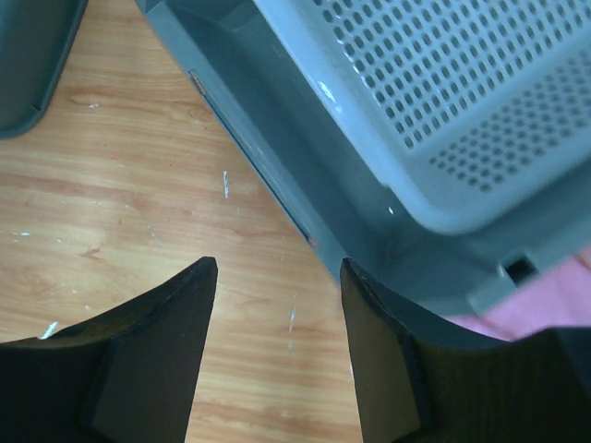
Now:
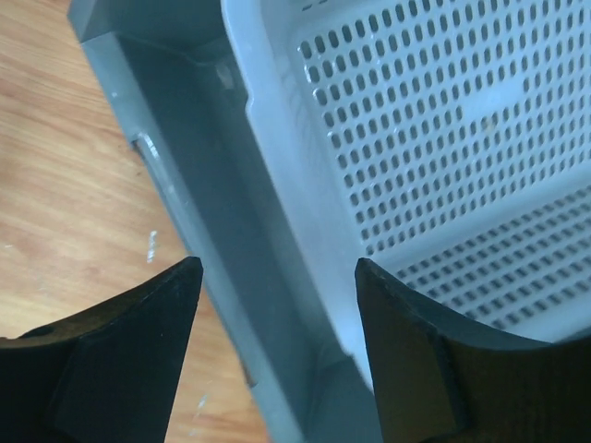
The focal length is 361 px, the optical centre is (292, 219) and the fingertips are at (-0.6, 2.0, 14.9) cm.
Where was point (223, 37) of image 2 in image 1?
[245, 2]
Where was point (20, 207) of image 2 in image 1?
[130, 174]
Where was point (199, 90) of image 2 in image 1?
[237, 49]
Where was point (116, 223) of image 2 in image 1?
[196, 171]
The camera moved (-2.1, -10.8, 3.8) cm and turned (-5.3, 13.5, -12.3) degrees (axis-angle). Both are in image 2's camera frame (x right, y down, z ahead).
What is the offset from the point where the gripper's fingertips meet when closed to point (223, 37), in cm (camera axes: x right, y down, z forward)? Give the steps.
In image 1: (245, 2)
Lens distortion: small
With the camera's turn undone = (245, 2) rotated by (5.3, -13.5, 12.3) degrees = (207, -73)
Shift in y = -73 - 37 = -110 px
Pixels from centre = -73 - 219 = -292 px
Depth = (focal length * move down - pixels from centre * move ahead) / shift = (361 * (-10.8) - (-292) * 3.8) / (-110) = (-3898.8 - (-1109.6)) / (-110) = -2789.2 / (-110) = 25.4 cm
Right of the camera ~ -4.9 cm
Down from the camera ~ -13.0 cm
Offset = (right, down, depth) - fingertips = (-4.9, -13.0, 25.4) - (-0.6, 2.0, 14.9) = (-4.3, -15.0, 10.5) cm
If I closed now, would that point be between the fingertips? no
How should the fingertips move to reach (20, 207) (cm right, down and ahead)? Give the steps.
In image 1: (130, 174)
Lens distortion: small
With the camera's turn undone = (130, 174) rotated by (5.3, -13.5, 12.3) degrees = (29, 80)
Shift in y = 80 - 207 = -127 px
Pixels from centre = 80 - 219 = -139 px
Depth = (focal length * move down - pixels from centre * move ahead) / shift = (361 * (-10.8) - (-139) * 3.8) / (-127) = (-3898.8 - (-528.2)) / (-127) = -3370.6 / (-127) = 26.5 cm
Right of the camera ~ -20.3 cm
Down from the camera ~ -0.9 cm
Offset = (right, down, depth) - fingertips = (-20.3, -0.9, 26.5) - (-0.6, 2.0, 14.9) = (-19.7, -2.9, 11.6) cm
If I closed now, would that point be between the fingertips? no
